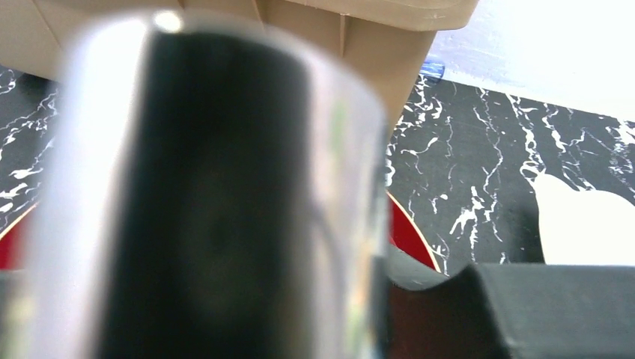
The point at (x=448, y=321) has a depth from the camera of 3.6 centimeters.
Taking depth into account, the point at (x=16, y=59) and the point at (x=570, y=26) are 58.4 centimeters apart.
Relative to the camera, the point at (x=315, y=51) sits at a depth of 21.9 centimeters.
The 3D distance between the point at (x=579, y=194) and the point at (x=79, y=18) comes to 44.6 centimeters.
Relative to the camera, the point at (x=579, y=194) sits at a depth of 28.3 centimeters.
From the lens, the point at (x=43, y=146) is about 29.2 centimeters away.
